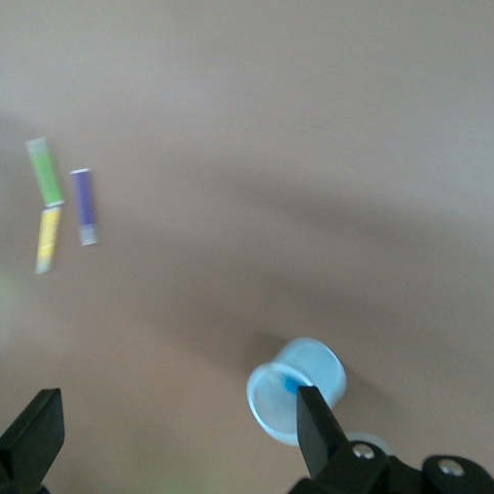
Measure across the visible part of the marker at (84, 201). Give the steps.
True span: about 13.4 cm
Edges: (80, 169), (91, 244)
Span in the image = sqrt((91 - 80)^2 + (244 - 169)^2) = 76 px
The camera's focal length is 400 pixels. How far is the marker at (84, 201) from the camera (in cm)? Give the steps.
Depth = focal length * true span / span in the image = 400 * 13.4 / 76 = 70.5 cm
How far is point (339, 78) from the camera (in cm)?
46.3
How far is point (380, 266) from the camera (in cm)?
46.6
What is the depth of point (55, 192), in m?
0.74
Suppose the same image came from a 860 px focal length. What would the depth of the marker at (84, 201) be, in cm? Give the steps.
Depth = focal length * true span / span in the image = 860 * 13.4 / 76 = 151.6 cm
